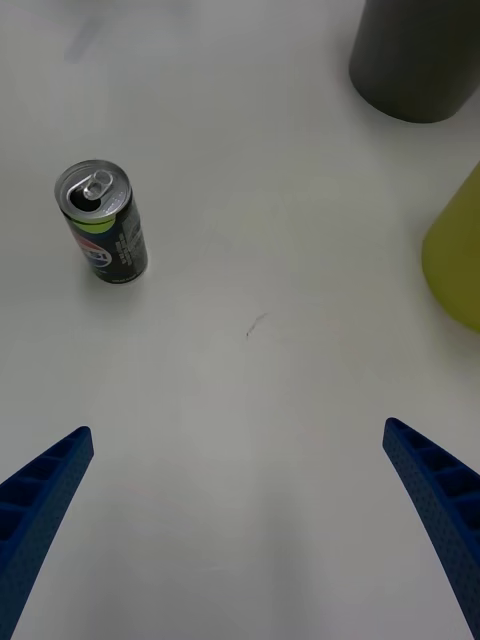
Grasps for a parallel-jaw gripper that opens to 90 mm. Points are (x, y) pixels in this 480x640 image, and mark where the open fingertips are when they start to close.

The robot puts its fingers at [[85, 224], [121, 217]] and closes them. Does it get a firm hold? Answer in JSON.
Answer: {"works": false, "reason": "too_narrow"}

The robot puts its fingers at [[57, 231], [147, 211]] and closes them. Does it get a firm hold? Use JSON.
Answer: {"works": true}

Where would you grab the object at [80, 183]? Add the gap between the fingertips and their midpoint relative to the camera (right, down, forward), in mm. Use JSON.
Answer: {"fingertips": [[52, 227], [148, 201]], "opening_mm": 73, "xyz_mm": [-101, -82, 296]}

